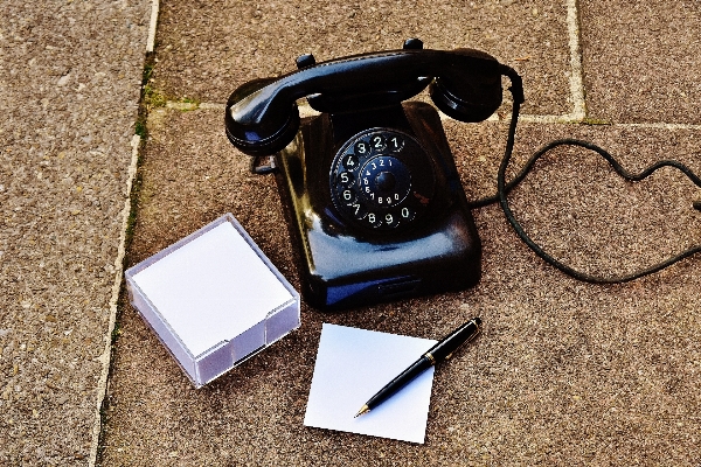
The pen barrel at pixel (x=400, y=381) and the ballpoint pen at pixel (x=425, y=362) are 0.03 meters apart.
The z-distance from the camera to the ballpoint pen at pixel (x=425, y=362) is 1.12 meters.
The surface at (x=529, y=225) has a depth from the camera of 1.19 meters.
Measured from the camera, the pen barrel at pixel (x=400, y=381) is 1.11 meters away.
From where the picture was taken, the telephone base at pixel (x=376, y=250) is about 1.11 meters away.
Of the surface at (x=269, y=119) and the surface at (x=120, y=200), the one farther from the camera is the surface at (x=120, y=200).
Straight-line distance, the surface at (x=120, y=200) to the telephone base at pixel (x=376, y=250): 0.25 meters.
